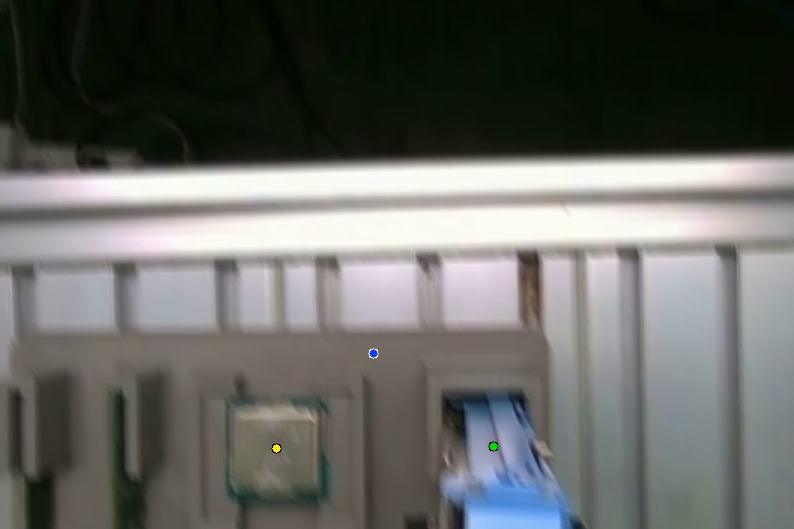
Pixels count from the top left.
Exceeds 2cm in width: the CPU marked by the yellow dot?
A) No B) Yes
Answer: B
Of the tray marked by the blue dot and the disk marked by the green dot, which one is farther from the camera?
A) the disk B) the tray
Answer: B
